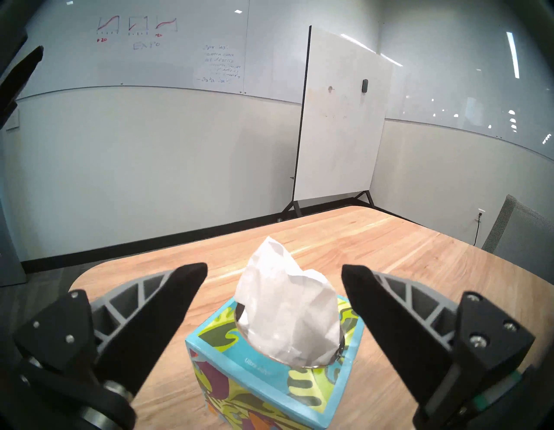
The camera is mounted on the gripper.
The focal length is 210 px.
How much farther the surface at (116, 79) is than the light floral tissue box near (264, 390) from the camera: 40.0 inches.
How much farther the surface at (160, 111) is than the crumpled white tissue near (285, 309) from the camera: 48.3 inches.
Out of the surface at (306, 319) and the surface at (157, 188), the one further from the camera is the surface at (157, 188).
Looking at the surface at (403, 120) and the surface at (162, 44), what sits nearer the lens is the surface at (162, 44).
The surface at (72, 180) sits 46.7 inches from the camera.
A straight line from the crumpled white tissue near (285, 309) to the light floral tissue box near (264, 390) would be 2.0 inches long.
